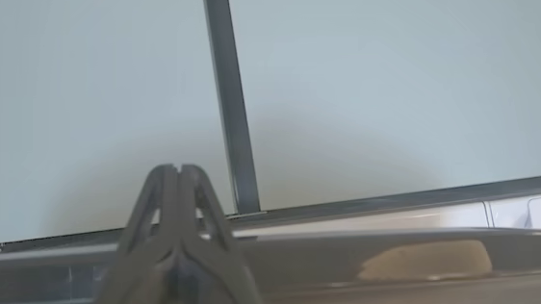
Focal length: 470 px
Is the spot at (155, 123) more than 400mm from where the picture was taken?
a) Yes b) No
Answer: a)
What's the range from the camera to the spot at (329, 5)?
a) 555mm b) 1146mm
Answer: a)
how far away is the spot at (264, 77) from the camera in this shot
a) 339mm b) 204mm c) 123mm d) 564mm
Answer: d)
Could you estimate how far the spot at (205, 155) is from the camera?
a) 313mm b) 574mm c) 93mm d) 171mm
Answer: b)
